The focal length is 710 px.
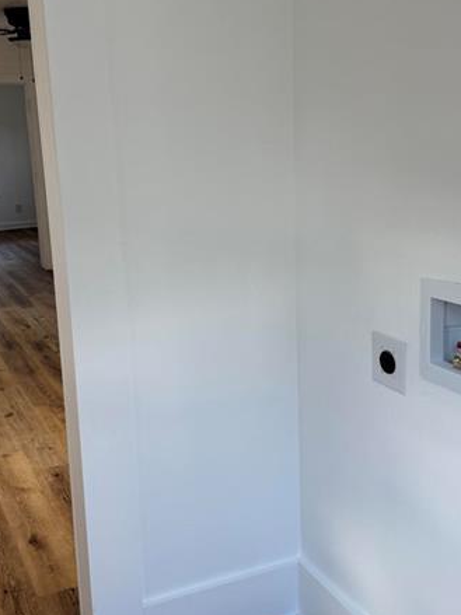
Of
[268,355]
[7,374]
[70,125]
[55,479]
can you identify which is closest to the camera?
[70,125]

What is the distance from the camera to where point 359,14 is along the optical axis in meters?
1.58

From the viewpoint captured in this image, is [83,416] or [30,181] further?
[30,181]

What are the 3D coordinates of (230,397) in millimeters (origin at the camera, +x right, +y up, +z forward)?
(-1, -248, 1957)

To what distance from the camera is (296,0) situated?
178 cm

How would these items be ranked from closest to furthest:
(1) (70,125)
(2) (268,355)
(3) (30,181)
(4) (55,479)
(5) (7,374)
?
(1) (70,125)
(2) (268,355)
(4) (55,479)
(5) (7,374)
(3) (30,181)

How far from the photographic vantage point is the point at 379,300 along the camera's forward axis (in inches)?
65.1

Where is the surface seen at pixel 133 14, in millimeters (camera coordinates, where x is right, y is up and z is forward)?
(-227, 686, 1631)

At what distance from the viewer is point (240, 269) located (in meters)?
1.89

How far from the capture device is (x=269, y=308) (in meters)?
1.96

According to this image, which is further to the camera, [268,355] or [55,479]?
[55,479]

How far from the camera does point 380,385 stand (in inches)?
66.9

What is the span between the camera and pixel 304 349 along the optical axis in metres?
1.99

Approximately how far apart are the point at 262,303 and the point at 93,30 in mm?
822

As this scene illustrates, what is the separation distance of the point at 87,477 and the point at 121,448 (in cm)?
11

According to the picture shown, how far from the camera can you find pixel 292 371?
2.03 meters

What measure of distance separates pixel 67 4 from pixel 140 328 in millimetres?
779

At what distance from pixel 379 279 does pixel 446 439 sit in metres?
0.38

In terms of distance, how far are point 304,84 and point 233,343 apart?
2.31ft

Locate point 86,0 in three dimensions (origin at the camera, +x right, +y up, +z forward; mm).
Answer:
(-324, 688, 1555)

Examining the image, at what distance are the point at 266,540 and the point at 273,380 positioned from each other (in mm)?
492

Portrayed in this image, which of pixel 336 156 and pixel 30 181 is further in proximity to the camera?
pixel 30 181

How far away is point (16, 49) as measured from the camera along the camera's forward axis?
24.9 ft
